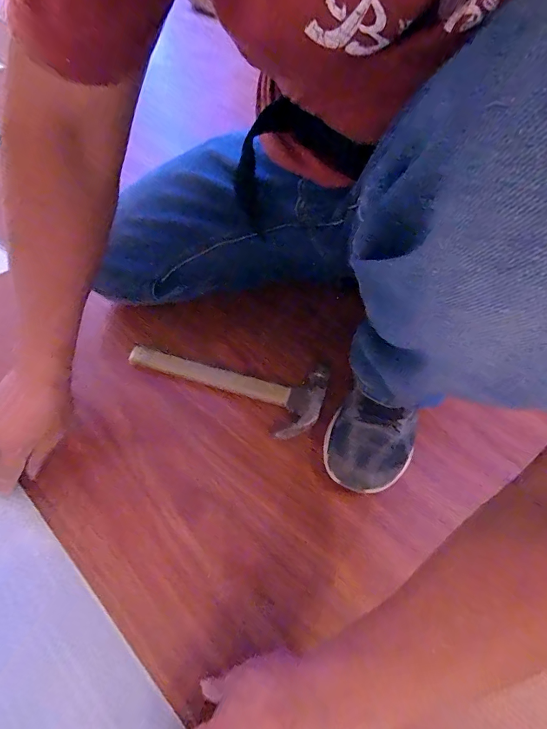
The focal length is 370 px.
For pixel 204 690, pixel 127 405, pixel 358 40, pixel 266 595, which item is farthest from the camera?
pixel 127 405

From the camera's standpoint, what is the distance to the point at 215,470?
48.0 cm

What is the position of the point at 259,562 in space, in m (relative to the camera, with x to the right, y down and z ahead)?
(-0.016, 0.229, 0.420)

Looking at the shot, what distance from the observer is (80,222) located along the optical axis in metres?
0.354

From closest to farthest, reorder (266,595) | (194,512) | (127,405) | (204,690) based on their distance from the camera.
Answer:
(204,690) → (266,595) → (194,512) → (127,405)

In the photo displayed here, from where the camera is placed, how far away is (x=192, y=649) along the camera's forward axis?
366 millimetres

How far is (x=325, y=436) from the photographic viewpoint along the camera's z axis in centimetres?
50.1

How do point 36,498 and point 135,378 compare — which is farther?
point 135,378

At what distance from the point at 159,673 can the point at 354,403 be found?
14.04 inches

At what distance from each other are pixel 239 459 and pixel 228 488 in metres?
0.040

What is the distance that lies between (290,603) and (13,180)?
47.5 centimetres

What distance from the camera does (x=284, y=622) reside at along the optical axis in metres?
0.375

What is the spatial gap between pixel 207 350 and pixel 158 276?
0.127 meters

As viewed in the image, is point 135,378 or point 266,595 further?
point 135,378

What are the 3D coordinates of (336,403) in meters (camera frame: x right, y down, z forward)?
(0.091, 0.057, 0.530)

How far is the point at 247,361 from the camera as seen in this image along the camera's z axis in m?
0.570

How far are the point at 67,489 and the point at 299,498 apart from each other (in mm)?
282

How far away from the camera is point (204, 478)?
18.66 inches

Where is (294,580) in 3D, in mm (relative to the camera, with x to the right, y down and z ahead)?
(23, 239, 402)

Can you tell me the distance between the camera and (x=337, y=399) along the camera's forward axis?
20.97 inches

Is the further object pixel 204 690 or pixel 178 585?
pixel 178 585

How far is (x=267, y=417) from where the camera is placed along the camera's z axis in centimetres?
51.4

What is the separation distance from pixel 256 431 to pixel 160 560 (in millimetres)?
193
